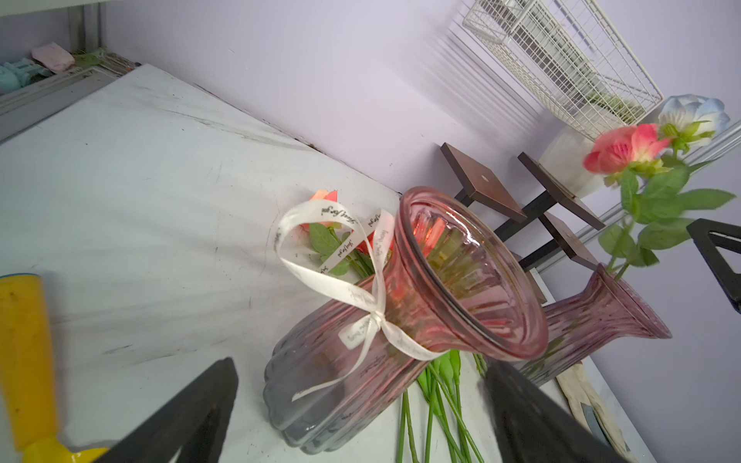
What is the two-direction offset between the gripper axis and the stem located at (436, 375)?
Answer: right: 93 mm / down: 222 mm
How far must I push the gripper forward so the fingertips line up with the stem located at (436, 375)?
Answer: about 157 mm
